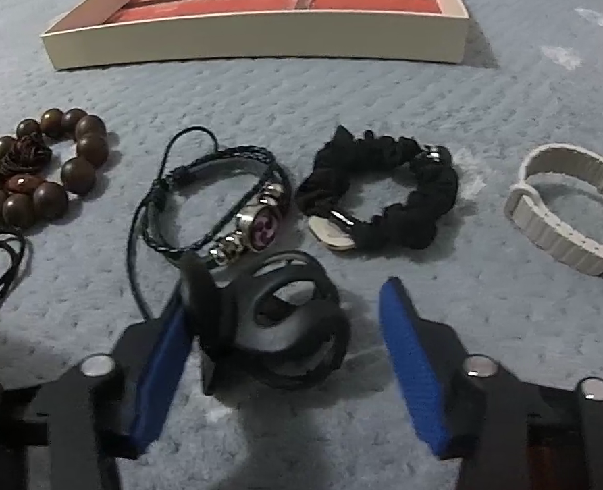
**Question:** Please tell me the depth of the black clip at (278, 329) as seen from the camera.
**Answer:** 110 millimeters

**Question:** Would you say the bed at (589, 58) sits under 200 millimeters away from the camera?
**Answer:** no

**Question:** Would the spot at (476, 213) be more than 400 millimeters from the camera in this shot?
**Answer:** no

